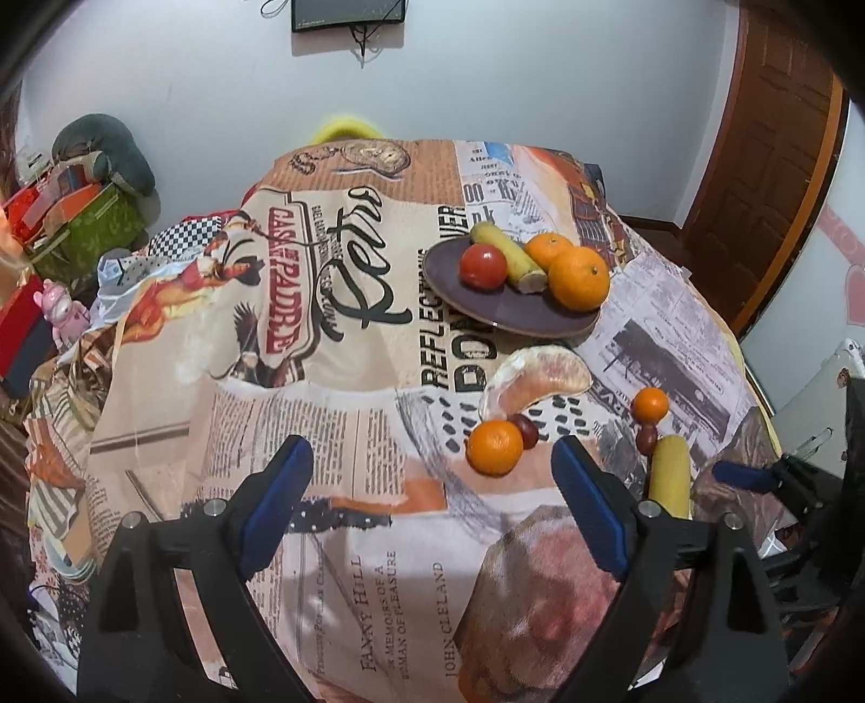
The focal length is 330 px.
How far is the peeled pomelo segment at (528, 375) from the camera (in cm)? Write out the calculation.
Physical size ≈ 4.4 cm
Edges: (520, 349), (537, 401)
Size in pixels = √((537 − 520)² + (401 − 349)²) = 55 px
Depth = focal length × physical size ÷ size in pixels = 330 × 4.4 ÷ 55 = 26.4 cm
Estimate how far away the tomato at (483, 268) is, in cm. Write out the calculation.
Physical size ≈ 4.7 cm
Edges: (483, 243), (483, 290)
Size in pixels = 290 − 243 = 47 px
Depth = focal length × physical size ÷ size in pixels = 330 × 4.7 ÷ 47 = 33.0 cm
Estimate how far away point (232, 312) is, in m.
0.275
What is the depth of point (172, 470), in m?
0.201
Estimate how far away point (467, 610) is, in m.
0.138
